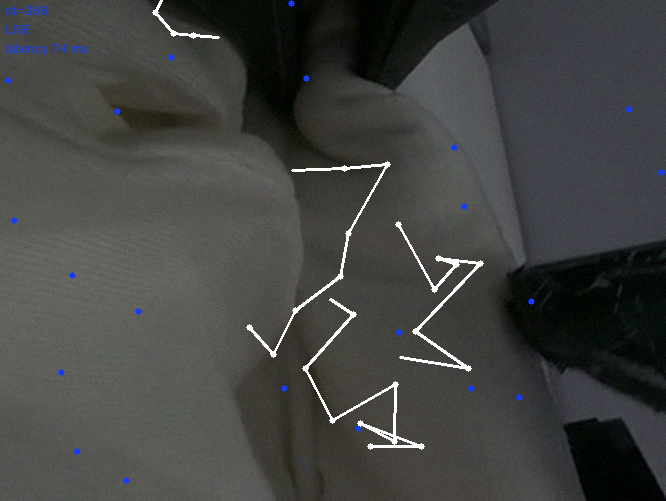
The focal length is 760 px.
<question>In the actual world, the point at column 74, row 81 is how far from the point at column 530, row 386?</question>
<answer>About 75 millimetres.</answer>
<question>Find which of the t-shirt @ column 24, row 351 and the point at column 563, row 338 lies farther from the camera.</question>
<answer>It's the point at column 563, row 338.</answer>
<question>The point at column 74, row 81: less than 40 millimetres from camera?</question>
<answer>no</answer>
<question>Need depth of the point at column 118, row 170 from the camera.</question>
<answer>Maybe 80 millimetres.</answer>
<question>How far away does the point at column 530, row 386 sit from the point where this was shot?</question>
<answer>About 112 millimetres from the camera.</answer>
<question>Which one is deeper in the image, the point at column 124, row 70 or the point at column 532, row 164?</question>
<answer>The point at column 532, row 164 is the farther one.</answer>
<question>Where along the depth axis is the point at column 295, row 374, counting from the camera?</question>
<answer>I'd estimate 116 millimetres.</answer>
